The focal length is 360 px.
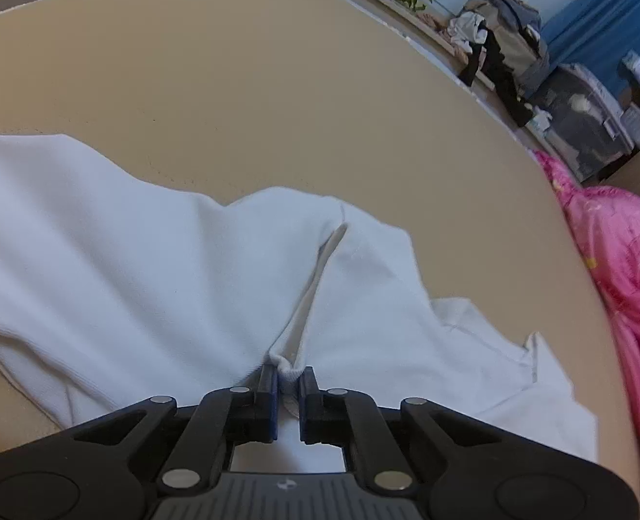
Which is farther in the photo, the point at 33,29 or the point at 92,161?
the point at 33,29

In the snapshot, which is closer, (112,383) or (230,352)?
(112,383)

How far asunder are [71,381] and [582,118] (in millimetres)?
2175

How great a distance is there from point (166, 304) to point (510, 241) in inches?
17.51

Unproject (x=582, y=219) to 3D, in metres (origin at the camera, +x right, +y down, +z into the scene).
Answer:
(0.823, -0.140, 0.919)

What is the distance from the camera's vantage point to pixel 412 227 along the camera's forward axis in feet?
0.965

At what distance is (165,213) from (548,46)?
8.171 feet

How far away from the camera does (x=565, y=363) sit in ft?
1.230

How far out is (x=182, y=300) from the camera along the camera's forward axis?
0.141 meters

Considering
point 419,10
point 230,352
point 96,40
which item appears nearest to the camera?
point 230,352

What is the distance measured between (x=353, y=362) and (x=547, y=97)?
228.0 cm

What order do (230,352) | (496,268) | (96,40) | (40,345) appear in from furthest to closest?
1. (496,268)
2. (96,40)
3. (230,352)
4. (40,345)

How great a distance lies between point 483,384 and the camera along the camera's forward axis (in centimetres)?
23.0

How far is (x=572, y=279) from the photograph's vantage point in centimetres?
61.6

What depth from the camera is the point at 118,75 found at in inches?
8.03

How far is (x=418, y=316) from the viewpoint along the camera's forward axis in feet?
0.698

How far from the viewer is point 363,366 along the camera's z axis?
174 mm

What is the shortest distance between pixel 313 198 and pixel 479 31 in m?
1.794

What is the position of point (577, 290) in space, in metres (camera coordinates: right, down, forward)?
(0.524, 0.050, 0.603)

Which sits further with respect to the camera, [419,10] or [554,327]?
[419,10]

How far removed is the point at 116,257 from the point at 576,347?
568 millimetres

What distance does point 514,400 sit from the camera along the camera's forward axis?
244 mm

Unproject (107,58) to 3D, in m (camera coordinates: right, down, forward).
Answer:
(-0.154, -0.155, 0.208)
